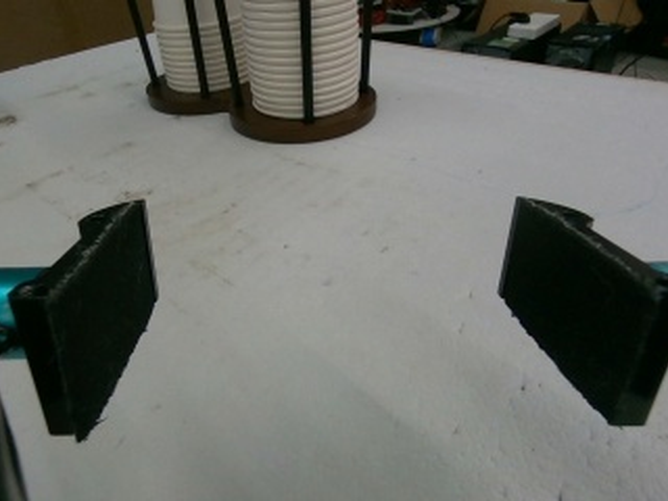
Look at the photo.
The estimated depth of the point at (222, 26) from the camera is 29 centimeters.
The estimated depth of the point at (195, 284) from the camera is 19 centimeters.
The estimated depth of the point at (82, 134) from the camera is 32 centimeters.
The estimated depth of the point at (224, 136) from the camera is 31 centimeters.
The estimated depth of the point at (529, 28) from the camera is 141 centimeters.
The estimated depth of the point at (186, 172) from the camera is 27 centimeters.
